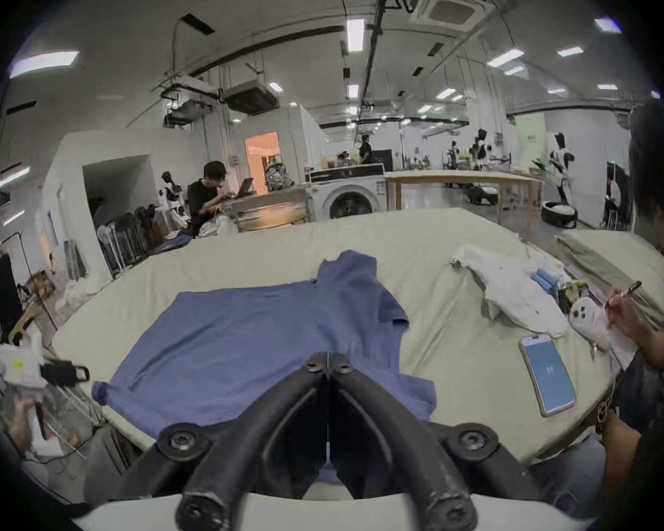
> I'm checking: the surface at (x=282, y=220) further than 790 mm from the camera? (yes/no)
yes
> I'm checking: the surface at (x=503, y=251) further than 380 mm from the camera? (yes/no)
yes
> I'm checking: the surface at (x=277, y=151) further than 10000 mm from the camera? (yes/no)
no
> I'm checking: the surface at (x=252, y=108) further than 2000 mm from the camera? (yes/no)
yes
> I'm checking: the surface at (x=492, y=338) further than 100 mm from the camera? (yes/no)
yes
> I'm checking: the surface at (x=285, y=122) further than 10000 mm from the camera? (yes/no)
no
